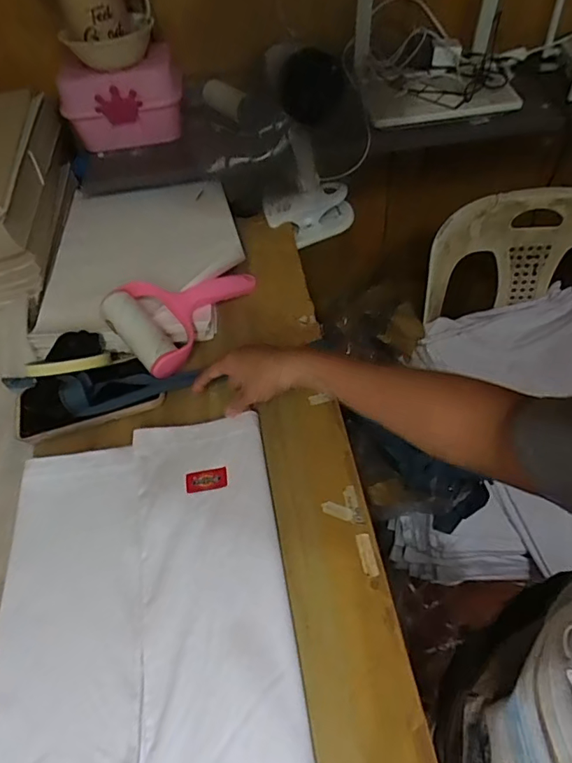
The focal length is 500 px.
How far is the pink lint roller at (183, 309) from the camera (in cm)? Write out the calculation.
Edges: (108, 294), (247, 294)
Actual size ~ 16.5 cm
Size in the image = 247 - 108 = 139 px
Depth = focal length * actual size / size in the image = 500 * 16.5 / 139 = 59.4 cm
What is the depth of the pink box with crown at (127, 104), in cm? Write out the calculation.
Edges: (58, 94), (182, 94)
Actual size ~ 19.0 cm
Size in the image = 182 - 58 = 124 px
Depth = focal length * actual size / size in the image = 500 * 19.0 / 124 = 76.6 cm
